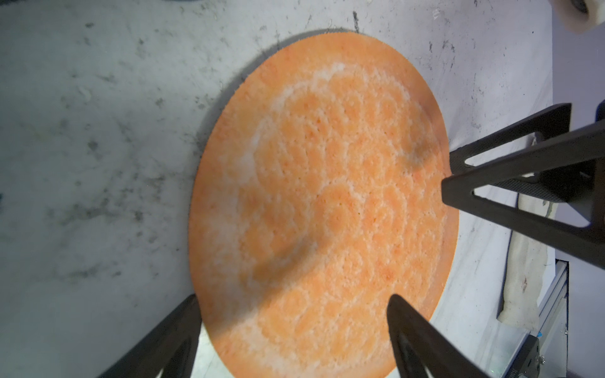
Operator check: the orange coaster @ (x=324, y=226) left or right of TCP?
Right.

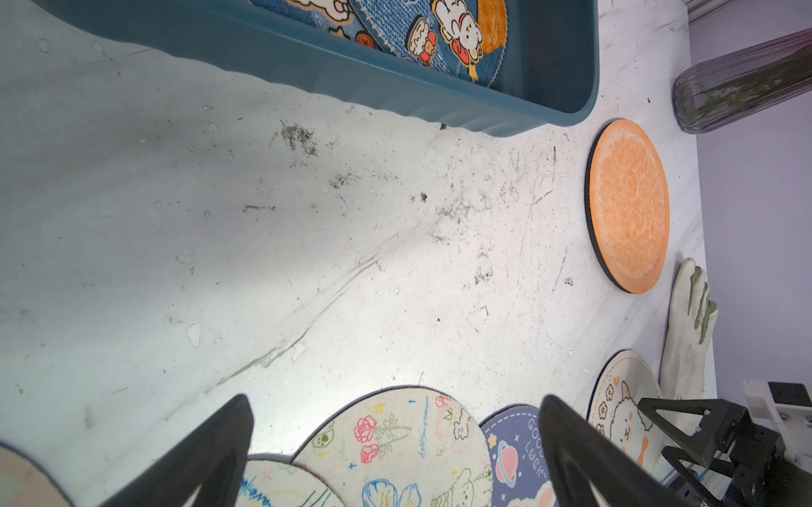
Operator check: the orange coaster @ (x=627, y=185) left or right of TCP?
Right.

